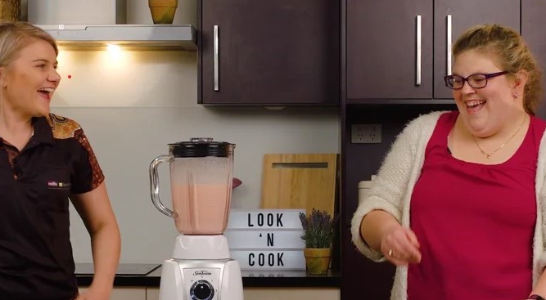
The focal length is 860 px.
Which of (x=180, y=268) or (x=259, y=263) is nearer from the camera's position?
(x=180, y=268)

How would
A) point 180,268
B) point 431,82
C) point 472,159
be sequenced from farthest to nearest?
point 431,82
point 472,159
point 180,268

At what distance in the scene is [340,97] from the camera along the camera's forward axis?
10.2ft

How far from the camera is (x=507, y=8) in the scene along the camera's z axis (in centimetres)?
307

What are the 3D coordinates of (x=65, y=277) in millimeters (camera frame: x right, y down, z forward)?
(-457, 280, 1869)

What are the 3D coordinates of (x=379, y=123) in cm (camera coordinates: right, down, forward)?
(42, -11, 343)

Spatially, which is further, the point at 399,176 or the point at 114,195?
the point at 114,195

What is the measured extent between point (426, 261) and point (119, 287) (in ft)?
4.27

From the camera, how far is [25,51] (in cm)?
190

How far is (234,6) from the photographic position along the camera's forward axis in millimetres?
3179

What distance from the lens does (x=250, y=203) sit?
3.46 meters

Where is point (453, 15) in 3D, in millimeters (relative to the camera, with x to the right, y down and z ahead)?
(636, -474, 3069)

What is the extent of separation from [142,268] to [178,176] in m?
1.72

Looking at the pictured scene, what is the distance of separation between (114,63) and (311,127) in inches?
33.0

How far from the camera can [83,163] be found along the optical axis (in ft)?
6.44

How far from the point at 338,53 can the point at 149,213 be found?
1.01 metres

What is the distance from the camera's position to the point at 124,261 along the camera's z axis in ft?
11.3

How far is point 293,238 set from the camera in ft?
10.3

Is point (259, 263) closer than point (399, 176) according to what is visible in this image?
No

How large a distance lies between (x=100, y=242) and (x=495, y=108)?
96 centimetres

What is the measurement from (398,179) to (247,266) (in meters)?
1.21

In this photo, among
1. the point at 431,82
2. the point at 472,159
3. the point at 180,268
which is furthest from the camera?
the point at 431,82

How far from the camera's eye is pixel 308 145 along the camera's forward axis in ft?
11.3
